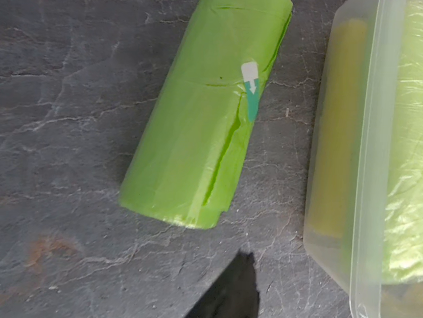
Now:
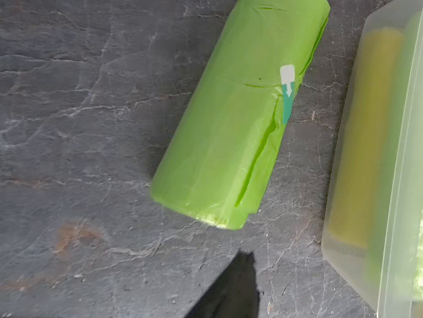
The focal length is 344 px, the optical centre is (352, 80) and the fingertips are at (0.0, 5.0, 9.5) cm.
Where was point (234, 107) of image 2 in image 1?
[196, 108]
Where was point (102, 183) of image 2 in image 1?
[71, 194]
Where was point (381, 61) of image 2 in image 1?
[349, 53]
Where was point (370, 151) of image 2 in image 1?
[342, 142]
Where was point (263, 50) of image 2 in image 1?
[223, 50]
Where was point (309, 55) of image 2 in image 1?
[274, 51]
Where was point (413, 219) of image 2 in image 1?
[380, 203]
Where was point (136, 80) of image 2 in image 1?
[100, 89]
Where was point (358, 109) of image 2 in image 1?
[330, 102]
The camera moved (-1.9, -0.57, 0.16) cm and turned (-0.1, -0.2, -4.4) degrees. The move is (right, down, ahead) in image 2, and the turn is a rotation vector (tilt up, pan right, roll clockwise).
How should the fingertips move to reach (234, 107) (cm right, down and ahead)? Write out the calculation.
Match in image 1: (196, 108)
Lens distortion: small
With the camera's turn undone = (196, 108) rotated by (0.1, 0.2, 4.4) degrees = (196, 95)
Shift in x = 196 - 234 = -38 px
Pixels from centre = 196 - 352 = -156 px
Depth = (focal length * move right - pixels from centre * move ahead) / shift = (344 * (-1.9) - (-156) * 0.16) / (-38) = (-653.6 - (-24.96)) / (-38) = -628.64 / (-38) = 16.5 cm
Right of the camera = (x - centre x) * depth / focal length = (234 - 352) * 16.5 / 344 = -5.7 cm
Down from the camera = (y - centre y) * depth / focal length = (107 - 80) * 16.5 / 344 = 1.3 cm
From the fingertips = (right, down, depth) - fingertips = (-5.7, 1.3, 16.5) - (0.0, 5.0, 9.5) = (-5.7, -3.7, 7.0) cm
Between the fingers? no
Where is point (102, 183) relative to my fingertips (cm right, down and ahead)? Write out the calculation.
Match in image 1: (71, 194)
Lens distortion: small
With the camera's turn undone = (71, 194) rotated by (0.1, 0.2, 4.4) degrees = (65, 171)
Shift in x = 65 - 102 = -37 px
Pixels from centre = 65 - 352 = -287 px
Depth = (focal length * move right - pixels from centre * move ahead) / shift = (344 * (-1.9) - (-287) * 0.16) / (-37) = (-653.6 - (-45.92)) / (-37) = -607.68 / (-37) = 16.4 cm
Right of the camera ~ -12.0 cm
Down from the camera ~ 4.6 cm
From the fingertips = (right, down, depth) - fingertips = (-12.0, 4.6, 16.4) - (0.0, 5.0, 9.5) = (-12.0, -0.4, 6.9) cm
Between the fingers? no
